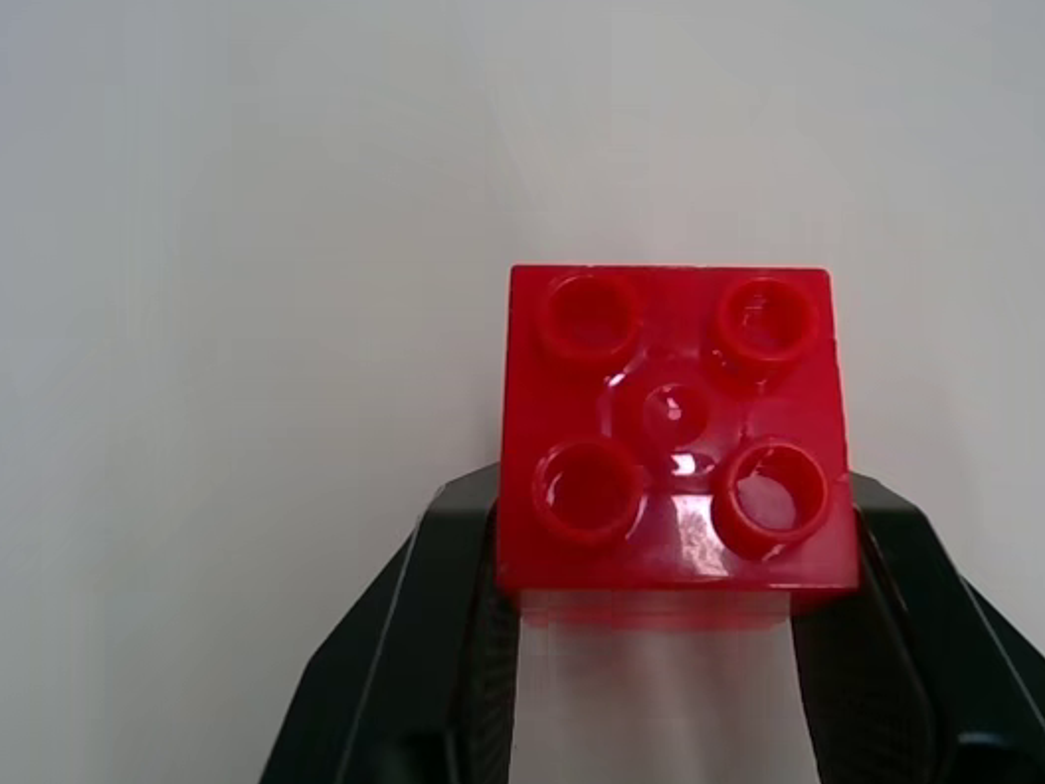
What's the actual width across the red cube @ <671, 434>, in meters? about 0.032 m
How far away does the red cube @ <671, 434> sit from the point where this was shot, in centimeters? about 7.2 cm
